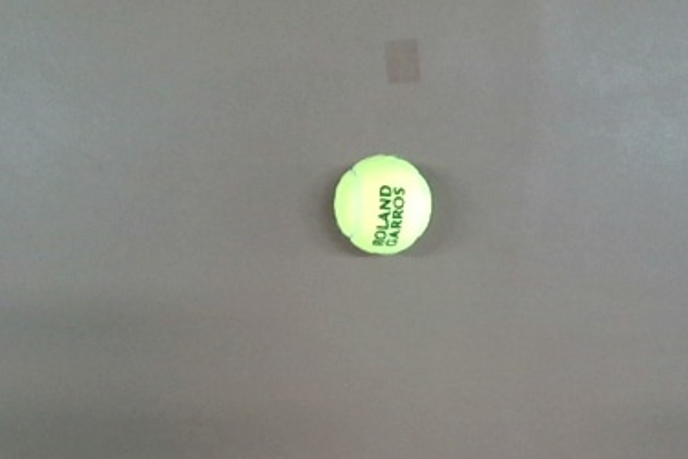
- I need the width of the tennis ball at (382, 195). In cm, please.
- 6.5 centimeters
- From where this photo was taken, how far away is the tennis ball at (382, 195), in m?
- 0.477 meters
